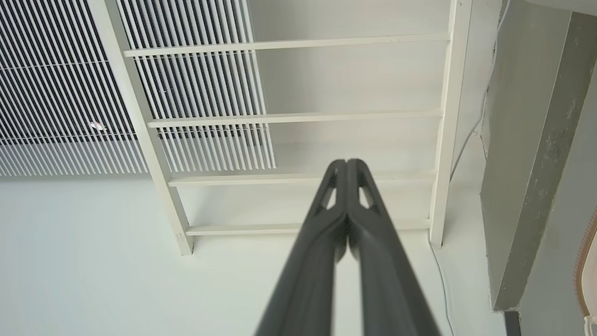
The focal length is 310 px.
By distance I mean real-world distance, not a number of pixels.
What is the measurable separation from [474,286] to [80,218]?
1469 millimetres

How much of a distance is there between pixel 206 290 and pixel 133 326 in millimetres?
272

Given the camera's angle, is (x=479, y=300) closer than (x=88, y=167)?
Yes

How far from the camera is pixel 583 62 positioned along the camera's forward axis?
20.95 inches

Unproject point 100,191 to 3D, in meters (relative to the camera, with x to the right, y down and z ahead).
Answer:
(-0.782, 0.090, 1.342)

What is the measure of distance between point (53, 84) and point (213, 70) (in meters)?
0.662

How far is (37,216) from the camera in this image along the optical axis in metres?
1.360

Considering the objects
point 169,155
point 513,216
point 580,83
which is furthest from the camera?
point 169,155

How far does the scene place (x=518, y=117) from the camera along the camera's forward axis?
0.721 m

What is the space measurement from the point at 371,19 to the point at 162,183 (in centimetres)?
84.2

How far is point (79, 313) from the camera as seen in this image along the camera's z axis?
3.975 ft

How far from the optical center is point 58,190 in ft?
4.521

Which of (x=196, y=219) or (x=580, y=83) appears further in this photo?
(x=196, y=219)

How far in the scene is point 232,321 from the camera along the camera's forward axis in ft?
3.612

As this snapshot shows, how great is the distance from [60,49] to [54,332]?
0.977 meters

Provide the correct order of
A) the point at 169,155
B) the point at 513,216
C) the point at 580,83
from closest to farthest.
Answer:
the point at 580,83
the point at 513,216
the point at 169,155

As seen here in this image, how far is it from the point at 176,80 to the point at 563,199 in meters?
1.046

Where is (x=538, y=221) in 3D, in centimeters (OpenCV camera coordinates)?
(62.4, 14.3, 74.4)

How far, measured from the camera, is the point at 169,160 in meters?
1.105

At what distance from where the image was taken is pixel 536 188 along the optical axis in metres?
0.696

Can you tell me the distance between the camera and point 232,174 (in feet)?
3.628

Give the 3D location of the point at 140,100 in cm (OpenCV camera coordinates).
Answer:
(-43.5, -19.0, 90.5)
